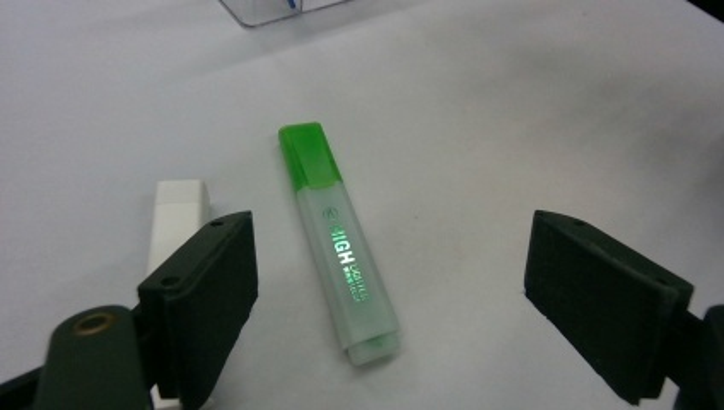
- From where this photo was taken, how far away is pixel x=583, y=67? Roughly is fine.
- Roughly 12 inches from the viewpoint.
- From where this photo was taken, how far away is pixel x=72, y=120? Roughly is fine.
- Roughly 7 inches from the viewpoint.
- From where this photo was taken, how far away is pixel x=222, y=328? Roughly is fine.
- Roughly 3 inches from the viewpoint.
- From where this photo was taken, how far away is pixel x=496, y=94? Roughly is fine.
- Roughly 10 inches from the viewpoint.
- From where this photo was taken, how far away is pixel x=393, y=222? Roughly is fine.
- Roughly 8 inches from the viewpoint.
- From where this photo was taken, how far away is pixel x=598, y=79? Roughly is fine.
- Roughly 12 inches from the viewpoint.
